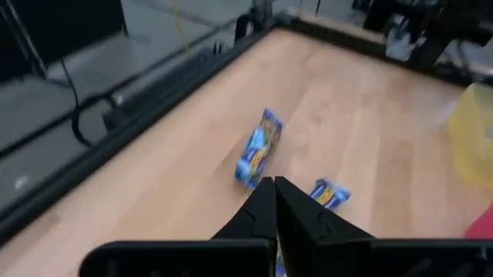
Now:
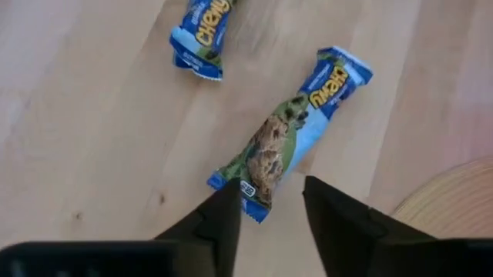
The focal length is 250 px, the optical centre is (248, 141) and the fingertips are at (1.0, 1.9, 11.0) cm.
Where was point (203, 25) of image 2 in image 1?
[253, 161]
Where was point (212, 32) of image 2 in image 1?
[256, 165]
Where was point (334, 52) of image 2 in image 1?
[325, 180]
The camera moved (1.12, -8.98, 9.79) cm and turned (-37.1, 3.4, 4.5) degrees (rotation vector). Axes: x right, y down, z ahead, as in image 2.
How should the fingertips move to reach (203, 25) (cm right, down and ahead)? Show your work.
In image 1: (253, 161)
Lens distortion: small
With the camera's turn undone = (253, 161) rotated by (37.1, -3.4, -4.5) degrees = (232, -18)
Disparity in y = -18 - 25 = -43 px
Pixels from centre = -18 - 141 = -159 px
Depth = (focal length · move down - pixels from centre · move ahead) / disparity = (250 · (-8.98) - (-159) · 9.79) / (-43) = (-2245 - (-1556.61)) / (-43) = -688.39 / (-43) = 16.0 cm
Right of the camera = (x - centre x) · depth / focal length = (203 - 248) · 16.0 / 250 = -2.9 cm
Down from the camera = (y - centre y) · depth / focal length = (25 - 141) · 16.0 / 250 = -7.4 cm
Offset = (right, down, depth) - fingertips = (-2.9, -7.4, 16.0) - (1.0, 1.9, 11.0) = (-3.9, -9.3, 5.0) cm
Is that point where the fingertips would close? no
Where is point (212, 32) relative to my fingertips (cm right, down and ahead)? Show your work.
In image 1: (256, 165)
Lens distortion: small
With the camera's turn undone = (256, 165) rotated by (37.1, -3.4, -4.5) degrees = (236, -13)
Disparity in y = -13 - 32 = -45 px
Pixels from centre = -13 - 141 = -154 px
Depth = (focal length · move down - pixels from centre · move ahead) / disparity = (250 · (-8.98) - (-154) · 9.79) / (-45) = (-2245 - (-1507.66)) / (-45) = -737.34 / (-45) = 16.4 cm
Right of the camera = (x - centre x) · depth / focal length = (212 - 248) · 16.4 / 250 = -2.4 cm
Down from the camera = (y - centre y) · depth / focal length = (32 - 141) · 16.4 / 250 = -7.2 cm
Offset = (right, down, depth) - fingertips = (-2.4, -7.2, 16.4) - (1.0, 1.9, 11.0) = (-3.4, -9.1, 5.4) cm
Is that point where the fingertips would close? no
